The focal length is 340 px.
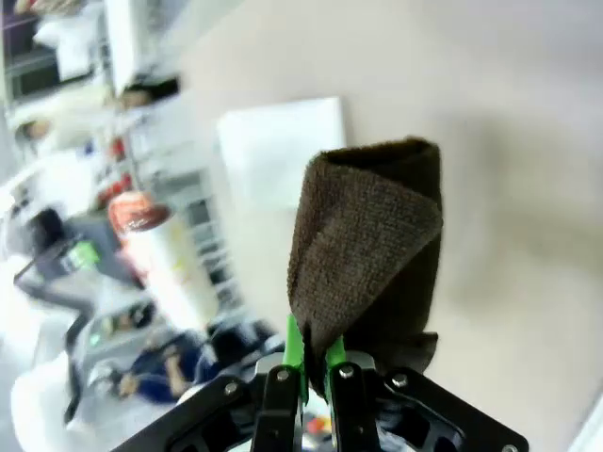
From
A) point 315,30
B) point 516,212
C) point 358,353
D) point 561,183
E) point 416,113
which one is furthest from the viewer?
point 315,30

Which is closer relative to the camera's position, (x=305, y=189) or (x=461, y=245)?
(x=305, y=189)

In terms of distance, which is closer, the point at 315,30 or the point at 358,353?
the point at 358,353

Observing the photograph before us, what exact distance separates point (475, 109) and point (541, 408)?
0.247m

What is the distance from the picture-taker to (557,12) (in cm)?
12.8

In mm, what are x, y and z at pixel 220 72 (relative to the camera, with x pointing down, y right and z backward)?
(-264, -134, -515)

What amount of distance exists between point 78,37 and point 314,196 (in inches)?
188.31

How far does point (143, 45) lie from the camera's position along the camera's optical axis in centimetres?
129.1

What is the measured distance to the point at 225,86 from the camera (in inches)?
20.27

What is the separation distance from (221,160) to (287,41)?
1.073 ft

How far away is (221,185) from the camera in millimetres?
682

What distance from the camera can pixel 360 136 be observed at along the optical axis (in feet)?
1.025

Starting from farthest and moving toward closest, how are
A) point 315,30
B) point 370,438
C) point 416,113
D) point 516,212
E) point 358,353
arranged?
point 315,30
point 416,113
point 516,212
point 358,353
point 370,438

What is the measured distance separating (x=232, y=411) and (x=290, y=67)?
14.20 inches

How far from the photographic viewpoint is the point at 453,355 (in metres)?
0.293

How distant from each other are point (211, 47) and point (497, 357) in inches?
23.29

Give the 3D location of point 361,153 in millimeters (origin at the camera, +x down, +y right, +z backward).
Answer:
(-30, 23, -126)

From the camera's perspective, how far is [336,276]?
0.120 metres

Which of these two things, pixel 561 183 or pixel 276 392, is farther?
pixel 561 183

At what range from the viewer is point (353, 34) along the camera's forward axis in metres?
0.269

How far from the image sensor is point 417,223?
0.364 ft

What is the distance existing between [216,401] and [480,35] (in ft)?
0.803

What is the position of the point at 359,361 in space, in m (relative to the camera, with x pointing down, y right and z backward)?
(0.043, 0.019, -0.108)
